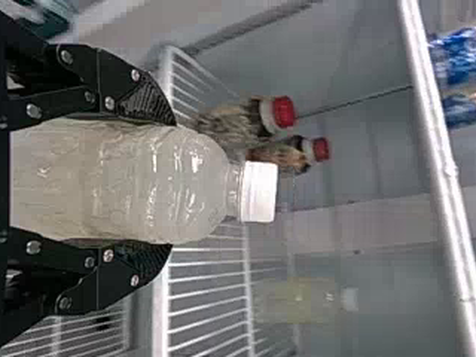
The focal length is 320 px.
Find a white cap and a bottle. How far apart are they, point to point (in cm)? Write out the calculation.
White cap: at (258, 191), depth ≈ 15.9 cm
Bottle: at (116, 180), depth ≈ 14.2 cm
Offset across the image ≈ 6.2 cm
Depth offset = 15.9 − 14.2 = 1.7 cm
Total distance = √(offset across the image² + depth offset²) = √(6.2² + 1.7²) = 6.4 cm
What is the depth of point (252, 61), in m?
0.483
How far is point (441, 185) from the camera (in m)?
0.235
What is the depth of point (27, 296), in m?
0.104
